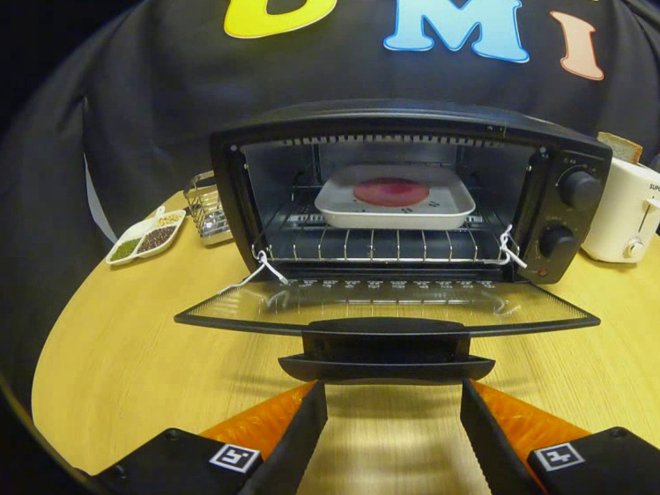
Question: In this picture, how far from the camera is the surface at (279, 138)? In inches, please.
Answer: 6.8 in.

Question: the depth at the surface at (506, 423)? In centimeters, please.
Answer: 7.4 cm.

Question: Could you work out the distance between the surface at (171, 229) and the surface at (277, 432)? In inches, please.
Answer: 15.6 in.

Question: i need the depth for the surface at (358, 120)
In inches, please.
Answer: 6.2 in.

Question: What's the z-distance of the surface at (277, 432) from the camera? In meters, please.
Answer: 0.088 m.

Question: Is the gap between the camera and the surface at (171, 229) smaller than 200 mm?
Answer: Nope.

